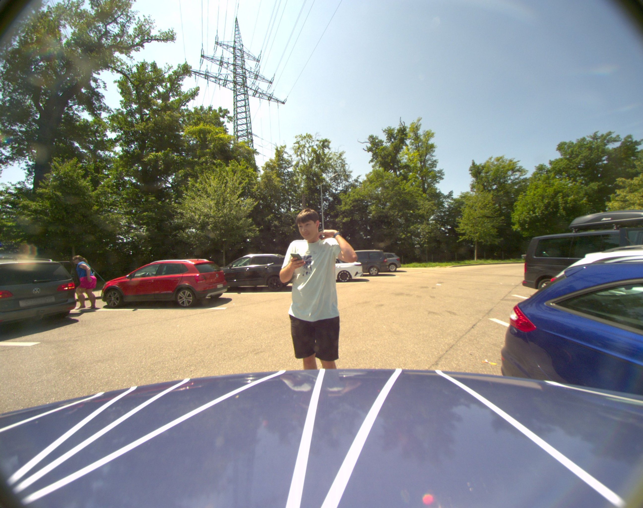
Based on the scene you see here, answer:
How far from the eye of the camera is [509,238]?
36217 millimetres

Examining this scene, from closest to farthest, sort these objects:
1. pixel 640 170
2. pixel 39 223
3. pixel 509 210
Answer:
pixel 39 223
pixel 640 170
pixel 509 210

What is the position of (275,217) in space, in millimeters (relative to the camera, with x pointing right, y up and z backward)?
(-5304, 4365, -25407)

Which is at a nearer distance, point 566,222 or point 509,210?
point 566,222

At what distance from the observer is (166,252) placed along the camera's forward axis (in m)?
20.5

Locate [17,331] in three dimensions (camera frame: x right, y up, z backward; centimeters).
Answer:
(-742, -182, -548)

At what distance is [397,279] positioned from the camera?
13.6 metres

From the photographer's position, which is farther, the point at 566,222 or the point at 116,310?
the point at 566,222

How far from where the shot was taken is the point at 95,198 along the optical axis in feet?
40.3

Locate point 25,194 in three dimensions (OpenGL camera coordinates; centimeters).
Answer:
(-2281, 479, -1730)

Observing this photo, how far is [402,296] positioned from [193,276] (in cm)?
711

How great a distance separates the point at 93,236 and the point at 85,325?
10.8m

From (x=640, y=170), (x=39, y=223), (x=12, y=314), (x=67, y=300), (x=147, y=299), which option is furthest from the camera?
(x=640, y=170)

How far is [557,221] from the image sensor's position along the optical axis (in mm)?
23897

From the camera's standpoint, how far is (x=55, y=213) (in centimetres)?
1107

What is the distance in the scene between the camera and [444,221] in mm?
34436

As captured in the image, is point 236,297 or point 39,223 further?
point 39,223

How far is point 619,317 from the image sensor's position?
1.28 m

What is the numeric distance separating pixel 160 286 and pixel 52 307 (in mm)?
2150

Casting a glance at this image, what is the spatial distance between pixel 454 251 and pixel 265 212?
3059cm

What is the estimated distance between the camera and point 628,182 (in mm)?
14231

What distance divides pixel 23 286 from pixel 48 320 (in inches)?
37.5

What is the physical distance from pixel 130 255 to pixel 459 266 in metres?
29.4
